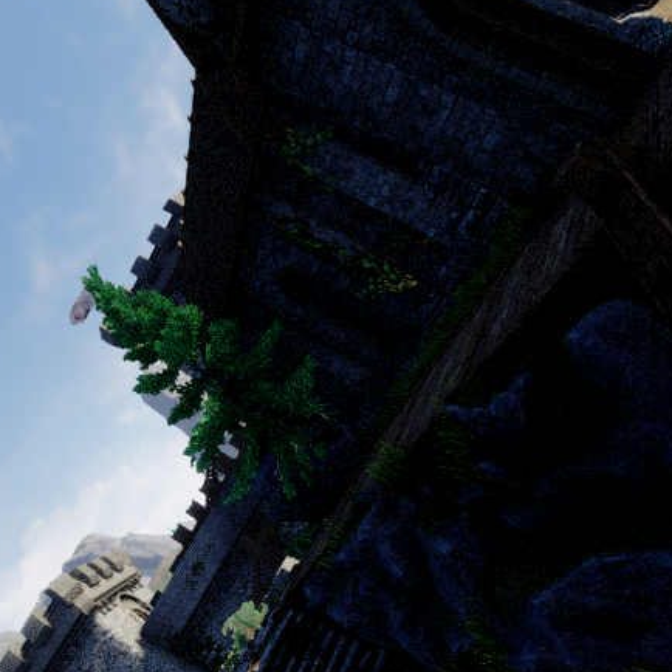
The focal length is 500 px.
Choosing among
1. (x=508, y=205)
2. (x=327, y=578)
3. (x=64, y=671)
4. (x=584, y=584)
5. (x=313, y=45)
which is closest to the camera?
(x=584, y=584)

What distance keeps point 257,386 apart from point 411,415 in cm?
559

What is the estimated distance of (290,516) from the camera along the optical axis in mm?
14536

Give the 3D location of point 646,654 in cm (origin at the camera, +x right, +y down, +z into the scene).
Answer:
(215, 223, 377)

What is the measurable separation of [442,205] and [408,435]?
5180mm

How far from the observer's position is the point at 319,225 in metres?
12.3

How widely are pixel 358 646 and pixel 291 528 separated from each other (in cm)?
2744

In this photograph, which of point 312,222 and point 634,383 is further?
point 312,222

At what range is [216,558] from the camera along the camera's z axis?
34485 millimetres

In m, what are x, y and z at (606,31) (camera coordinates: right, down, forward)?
(6.29, -7.20, 12.35)

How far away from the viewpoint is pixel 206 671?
34244mm

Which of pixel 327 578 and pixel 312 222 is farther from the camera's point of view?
pixel 312 222

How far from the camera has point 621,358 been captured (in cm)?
395

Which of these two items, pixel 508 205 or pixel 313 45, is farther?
pixel 508 205

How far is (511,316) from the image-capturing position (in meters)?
5.91

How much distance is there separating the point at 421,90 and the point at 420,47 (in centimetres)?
52

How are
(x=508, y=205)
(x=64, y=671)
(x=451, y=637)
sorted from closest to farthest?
(x=451, y=637) → (x=508, y=205) → (x=64, y=671)

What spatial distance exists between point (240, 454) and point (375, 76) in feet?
107

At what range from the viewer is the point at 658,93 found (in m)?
5.29

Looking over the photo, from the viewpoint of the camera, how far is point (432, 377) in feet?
30.6

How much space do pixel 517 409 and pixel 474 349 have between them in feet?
7.88

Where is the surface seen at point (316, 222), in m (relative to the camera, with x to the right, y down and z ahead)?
(-0.54, -2.85, 12.32)

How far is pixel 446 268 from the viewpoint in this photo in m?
11.6
